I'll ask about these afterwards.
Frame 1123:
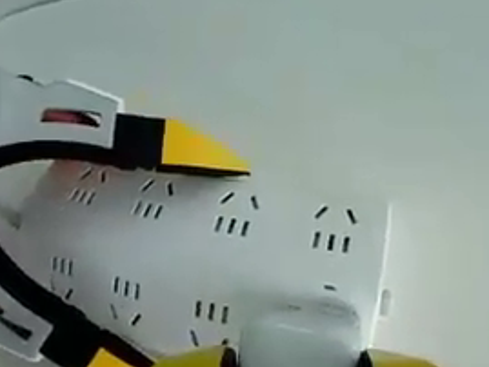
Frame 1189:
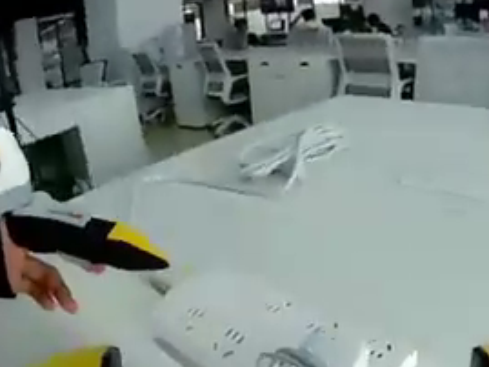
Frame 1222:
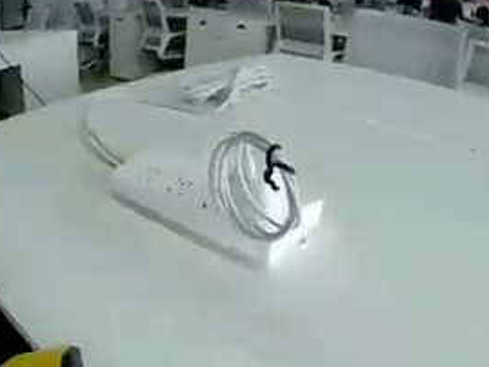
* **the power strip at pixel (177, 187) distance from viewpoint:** 35.6 cm.
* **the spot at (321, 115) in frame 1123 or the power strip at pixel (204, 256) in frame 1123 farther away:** The spot at (321, 115) in frame 1123.
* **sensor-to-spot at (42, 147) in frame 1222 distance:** 49.9 cm.
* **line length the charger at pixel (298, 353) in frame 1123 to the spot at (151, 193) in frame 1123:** 11.8 cm.
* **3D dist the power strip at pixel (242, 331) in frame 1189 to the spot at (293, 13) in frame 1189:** 488.1 cm.
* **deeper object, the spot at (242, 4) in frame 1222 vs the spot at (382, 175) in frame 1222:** The spot at (242, 4) in frame 1222.
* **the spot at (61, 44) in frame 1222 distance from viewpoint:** 190.8 cm.
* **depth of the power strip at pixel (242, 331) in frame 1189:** 27.0 cm.
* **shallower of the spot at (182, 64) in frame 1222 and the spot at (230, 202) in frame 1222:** The spot at (230, 202) in frame 1222.
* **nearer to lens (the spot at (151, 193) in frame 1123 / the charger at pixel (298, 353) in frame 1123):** The charger at pixel (298, 353) in frame 1123.
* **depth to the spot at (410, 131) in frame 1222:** 60.9 cm.
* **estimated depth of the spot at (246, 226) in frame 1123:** 17.6 cm.
